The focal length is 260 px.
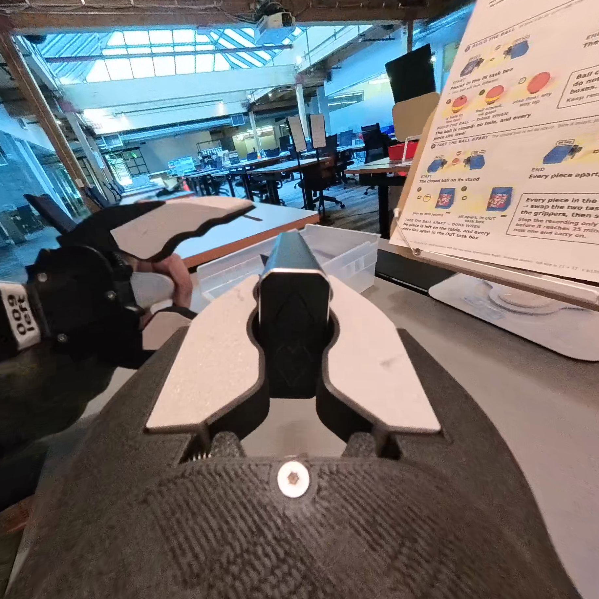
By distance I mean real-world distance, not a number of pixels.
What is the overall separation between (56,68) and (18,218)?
2.793 m

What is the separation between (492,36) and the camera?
1.103ft

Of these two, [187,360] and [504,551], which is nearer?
[504,551]

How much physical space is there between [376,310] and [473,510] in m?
0.064

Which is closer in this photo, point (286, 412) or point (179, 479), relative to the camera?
point (179, 479)

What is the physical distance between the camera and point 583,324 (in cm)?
34.9

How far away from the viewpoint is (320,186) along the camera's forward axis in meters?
3.677

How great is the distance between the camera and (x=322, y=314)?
9.6 centimetres

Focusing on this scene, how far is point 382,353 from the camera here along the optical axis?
0.275ft

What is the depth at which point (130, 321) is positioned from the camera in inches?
6.80

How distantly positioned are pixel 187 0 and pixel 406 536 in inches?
237.28

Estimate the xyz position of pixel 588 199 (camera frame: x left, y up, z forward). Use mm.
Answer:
(-276, 96, 258)

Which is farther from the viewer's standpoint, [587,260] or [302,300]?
[587,260]

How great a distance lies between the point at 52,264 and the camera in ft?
0.529

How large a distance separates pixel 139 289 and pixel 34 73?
22.813 feet

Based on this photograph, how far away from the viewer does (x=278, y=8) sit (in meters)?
4.020

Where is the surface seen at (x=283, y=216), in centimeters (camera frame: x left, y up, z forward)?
(6.1, 31.2, 98.0)
